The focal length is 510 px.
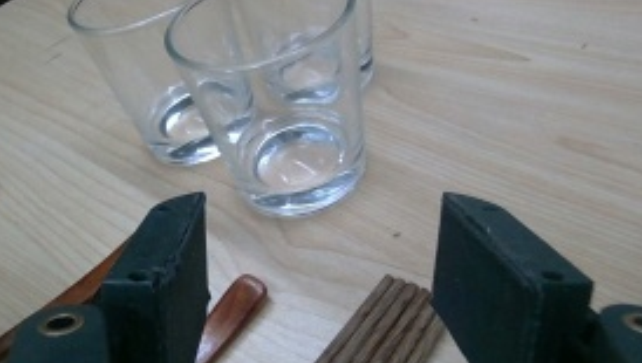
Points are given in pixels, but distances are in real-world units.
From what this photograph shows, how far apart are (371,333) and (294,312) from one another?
0.032m

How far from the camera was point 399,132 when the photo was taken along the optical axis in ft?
0.845

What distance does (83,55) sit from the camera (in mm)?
382

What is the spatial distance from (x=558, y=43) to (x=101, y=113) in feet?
0.889

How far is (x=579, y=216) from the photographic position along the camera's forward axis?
0.206m

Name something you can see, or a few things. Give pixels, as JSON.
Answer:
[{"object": "glasses", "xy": [289, 94]}]

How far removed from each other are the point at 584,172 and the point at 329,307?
0.121 meters

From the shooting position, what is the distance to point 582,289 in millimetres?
72

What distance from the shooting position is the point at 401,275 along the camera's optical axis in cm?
20.0

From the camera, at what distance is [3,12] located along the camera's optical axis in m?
0.477

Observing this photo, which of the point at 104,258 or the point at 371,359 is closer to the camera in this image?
the point at 371,359

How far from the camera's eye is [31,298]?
0.728 feet

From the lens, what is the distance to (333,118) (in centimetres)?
20.0

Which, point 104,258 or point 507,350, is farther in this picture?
point 104,258

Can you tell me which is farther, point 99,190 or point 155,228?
point 99,190

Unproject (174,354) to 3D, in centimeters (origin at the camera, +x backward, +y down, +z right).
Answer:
(-7.4, 2.6, -2.2)

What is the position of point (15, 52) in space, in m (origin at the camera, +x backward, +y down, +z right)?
(-0.408, -0.108, -0.256)

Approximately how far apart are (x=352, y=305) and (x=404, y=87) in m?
0.135
